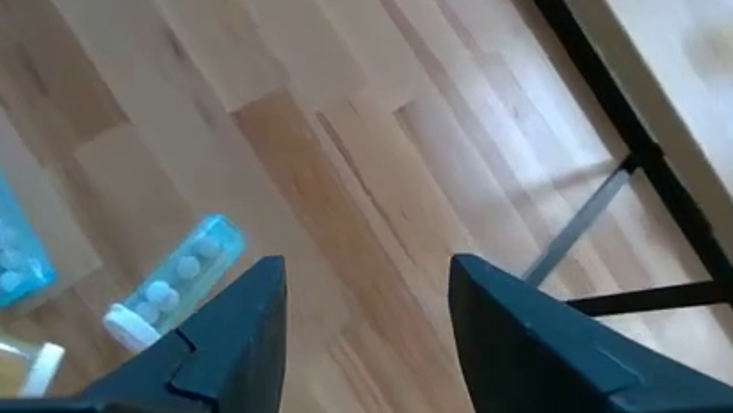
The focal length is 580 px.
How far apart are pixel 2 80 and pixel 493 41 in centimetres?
30.8

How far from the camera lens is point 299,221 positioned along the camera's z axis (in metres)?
0.29

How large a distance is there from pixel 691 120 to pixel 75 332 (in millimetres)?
247

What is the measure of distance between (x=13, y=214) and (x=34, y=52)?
0.07 m

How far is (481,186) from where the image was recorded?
14.29 inches

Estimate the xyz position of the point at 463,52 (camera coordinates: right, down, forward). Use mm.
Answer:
(64, -103, 387)

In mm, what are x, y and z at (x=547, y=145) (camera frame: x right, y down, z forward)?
(124, -43, 409)

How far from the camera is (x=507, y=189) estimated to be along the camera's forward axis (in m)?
0.38

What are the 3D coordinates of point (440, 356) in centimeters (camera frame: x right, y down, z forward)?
(3.8, 7.9, 31.3)

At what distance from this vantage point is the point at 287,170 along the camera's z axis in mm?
291

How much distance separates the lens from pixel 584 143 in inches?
17.05

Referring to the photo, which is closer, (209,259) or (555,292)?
(209,259)

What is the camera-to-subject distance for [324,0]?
33.3cm

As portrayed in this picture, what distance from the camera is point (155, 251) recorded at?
0.24 meters

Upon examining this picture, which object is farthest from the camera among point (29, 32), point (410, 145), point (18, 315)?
point (410, 145)

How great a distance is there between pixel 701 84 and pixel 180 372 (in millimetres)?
236

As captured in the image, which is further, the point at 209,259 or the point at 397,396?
the point at 397,396

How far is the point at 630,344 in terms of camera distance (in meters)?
0.07

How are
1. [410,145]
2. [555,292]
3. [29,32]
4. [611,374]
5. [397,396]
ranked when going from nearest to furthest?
[611,374]
[29,32]
[397,396]
[410,145]
[555,292]

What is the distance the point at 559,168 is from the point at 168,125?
0.27m

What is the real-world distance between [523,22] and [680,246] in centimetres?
21.2

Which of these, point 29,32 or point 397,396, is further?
point 397,396

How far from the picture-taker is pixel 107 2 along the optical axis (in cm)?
26.0
